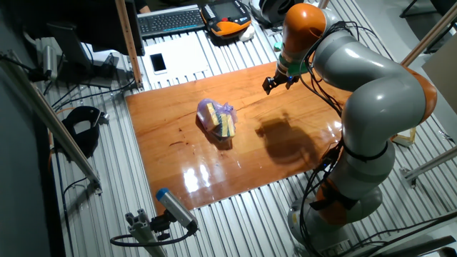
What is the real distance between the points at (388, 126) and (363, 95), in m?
0.09
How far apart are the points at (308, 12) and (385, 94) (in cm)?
37.7
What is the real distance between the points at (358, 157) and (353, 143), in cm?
5.7
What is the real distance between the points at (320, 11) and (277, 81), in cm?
33.4
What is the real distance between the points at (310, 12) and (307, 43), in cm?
9.5
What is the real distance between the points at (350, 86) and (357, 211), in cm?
37.1
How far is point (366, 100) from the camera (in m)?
0.72
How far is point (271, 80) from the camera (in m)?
1.24
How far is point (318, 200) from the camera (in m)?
0.98
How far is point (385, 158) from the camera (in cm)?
81.2
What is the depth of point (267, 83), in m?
1.26
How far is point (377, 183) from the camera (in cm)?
87.6
